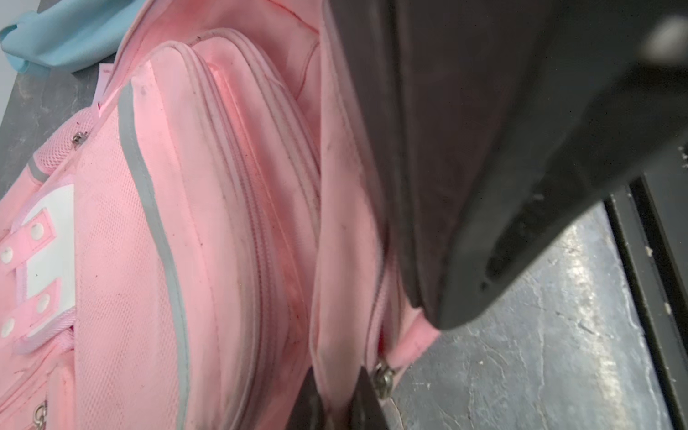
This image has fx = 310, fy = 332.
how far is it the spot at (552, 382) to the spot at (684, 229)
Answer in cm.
10.7 cm.
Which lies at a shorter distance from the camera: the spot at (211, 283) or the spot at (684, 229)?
The spot at (211, 283).
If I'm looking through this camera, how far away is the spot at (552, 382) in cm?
17.5 cm.
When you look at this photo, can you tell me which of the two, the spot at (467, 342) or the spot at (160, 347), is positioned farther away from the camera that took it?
The spot at (467, 342).
